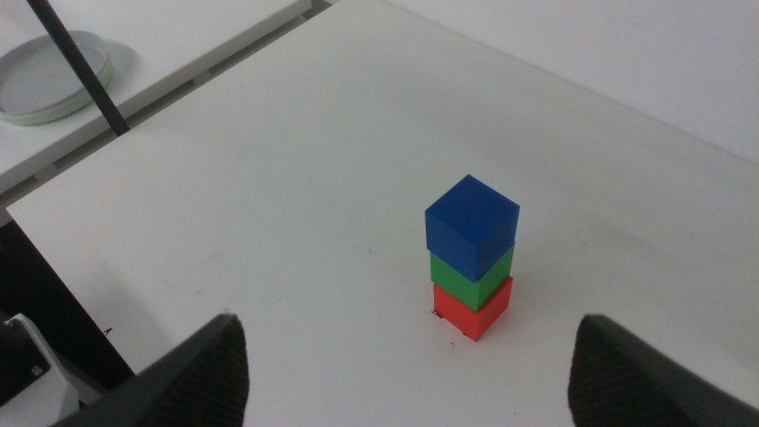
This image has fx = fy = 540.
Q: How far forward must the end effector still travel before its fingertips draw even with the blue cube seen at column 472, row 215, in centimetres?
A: Approx. 26.6 centimetres.
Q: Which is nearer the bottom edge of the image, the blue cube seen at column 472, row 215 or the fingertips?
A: The fingertips are nearer the bottom of the image than the blue cube seen at column 472, row 215.
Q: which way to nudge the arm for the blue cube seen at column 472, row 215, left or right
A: Going by the photo, right.
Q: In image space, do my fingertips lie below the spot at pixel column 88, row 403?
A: No.
